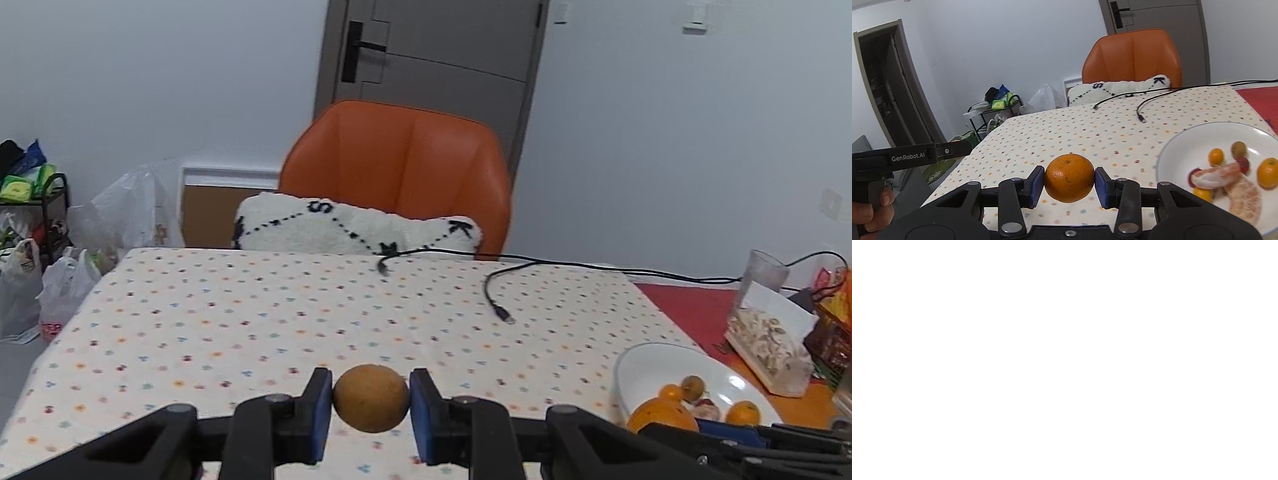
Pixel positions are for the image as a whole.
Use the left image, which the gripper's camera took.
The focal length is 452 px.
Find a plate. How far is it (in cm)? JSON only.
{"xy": [651, 358], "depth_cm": 37.8}
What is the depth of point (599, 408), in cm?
35.3
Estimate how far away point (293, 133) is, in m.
1.65
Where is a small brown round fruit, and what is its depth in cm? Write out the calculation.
Position in the image: (371, 398)
Opposite edges: (370, 364), (370, 433)
Size in pixels = 433 - 364 = 69 px
True size ~ 2.1 cm
Depth = focal length * true size / size in pixels = 452 * 2.1 / 69 = 13.8 cm
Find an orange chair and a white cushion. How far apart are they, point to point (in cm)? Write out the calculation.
Orange chair: pixel (397, 171), depth ~ 95.3 cm
White cushion: pixel (355, 228), depth ~ 85.2 cm
Gap across the image ~ 16.0 cm
Depth gap = 95.3 - 85.2 = 10.1 cm
Total distance = sqrt(gap across the image**2 + depth gap**2) = sqrt(16.0**2 + 10.1**2) = 18.9 cm
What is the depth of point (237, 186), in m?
1.59
